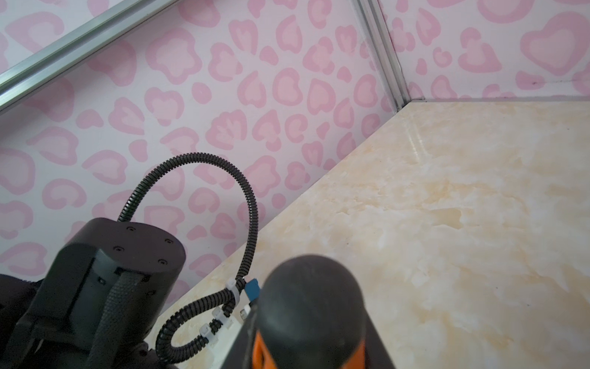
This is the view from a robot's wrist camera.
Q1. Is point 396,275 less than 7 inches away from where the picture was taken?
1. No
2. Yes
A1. 1.

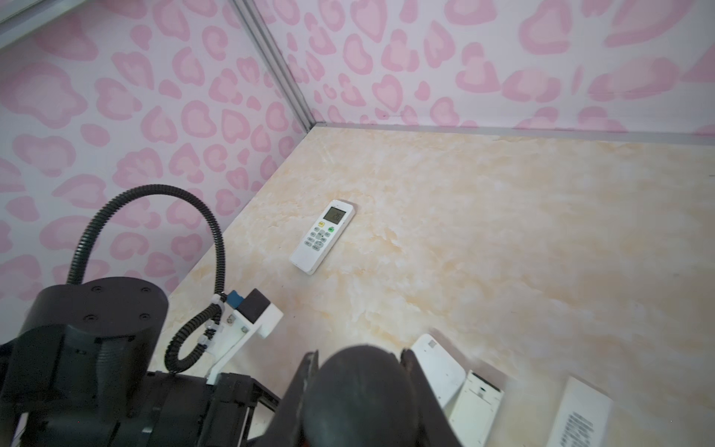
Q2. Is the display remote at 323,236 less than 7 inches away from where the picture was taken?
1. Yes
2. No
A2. 2.

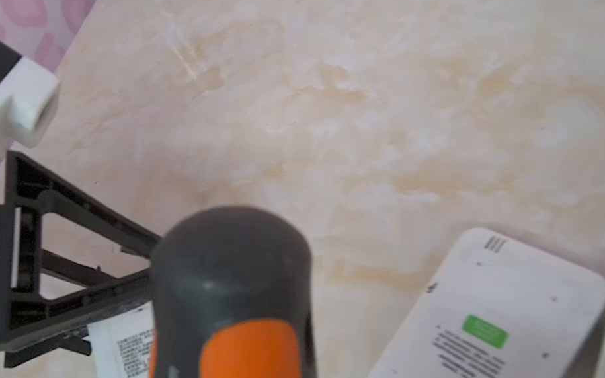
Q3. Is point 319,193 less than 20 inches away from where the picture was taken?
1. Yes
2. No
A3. 1.

